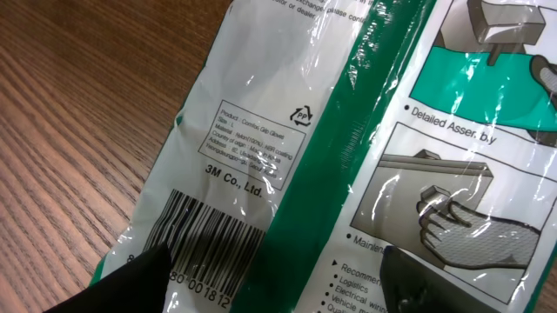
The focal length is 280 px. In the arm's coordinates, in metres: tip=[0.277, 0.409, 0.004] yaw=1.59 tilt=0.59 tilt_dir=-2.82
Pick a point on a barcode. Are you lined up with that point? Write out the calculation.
Barcode: at (213, 243)
Going straight down, the gripper lands at: (278, 255)
Gap right in the image ≈ -0.024 m
Gap up in the image ≈ 0.003 m
Image right, in the arm's axes = (cos(yaw), sin(yaw)) = (cos(1.59), sin(1.59)) = (-0.019, 1.000)
Image up, in the arm's axes = (-sin(yaw), cos(yaw)) = (-1.000, -0.019)
Move = gap right × image right + gap up × image up = -0.024 × (-0.019, 1.000) + 0.003 × (-1.000, -0.019) = (-0.003, -0.024) m
Goal = tip + move = (0.277, 0.409) + (-0.003, -0.024) = (0.274, 0.385) m
Length of the move = √((-0.003)² + (-0.024)²) = 0.024 m
Lined up (within 0.02 m)? 0.024 ≥ 0.02, so no
